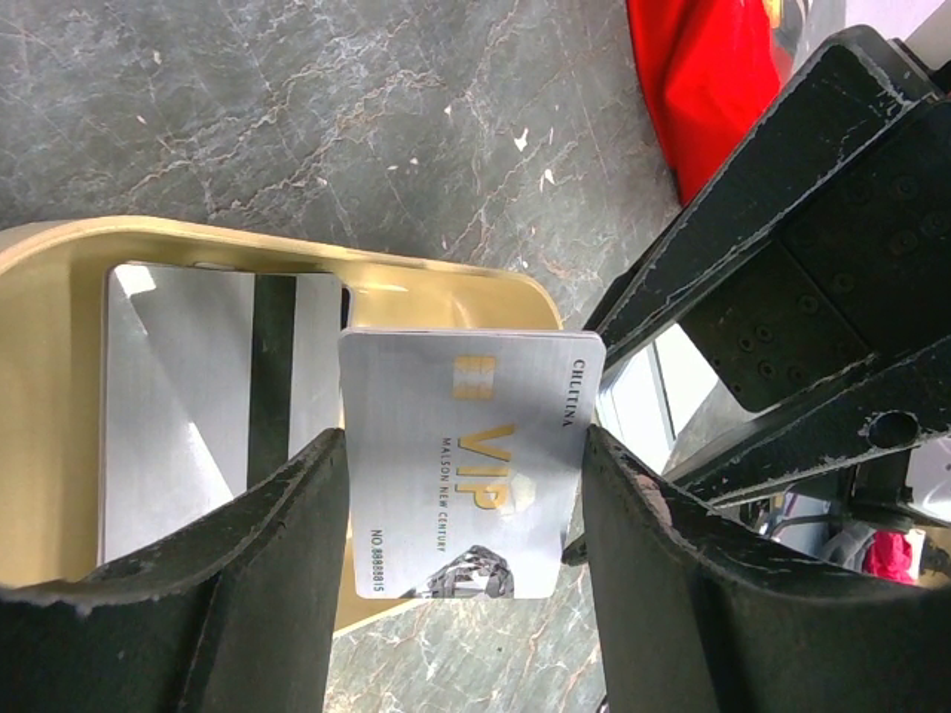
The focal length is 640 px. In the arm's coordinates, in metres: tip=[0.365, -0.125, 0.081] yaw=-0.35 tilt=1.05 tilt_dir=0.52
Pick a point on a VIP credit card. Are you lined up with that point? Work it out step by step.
VIP credit card: at (470, 401)
Going straight down, the gripper lands at: (465, 438)
Gap right in the image: about -0.006 m
Gap up in the image: about 0.012 m
Image right, in the arm's axes = (cos(yaw), sin(yaw)) = (cos(-0.35), sin(-0.35)) = (0.939, -0.343)
Image up, in the arm's axes = (-sin(yaw), cos(yaw)) = (0.343, 0.939)
Move = gap right * image right + gap up * image up = -0.006 * (0.939, -0.343) + 0.012 * (0.343, 0.939) = (-0.002, 0.013) m
Goal = tip + move = (0.365, -0.125) + (-0.002, 0.013) = (0.363, -0.112) m
Distance to move = sqrt((-0.002)^2 + 0.013^2) = 0.013 m
Lined up (within 0.02 m)? 0.013 < 0.02, so yes
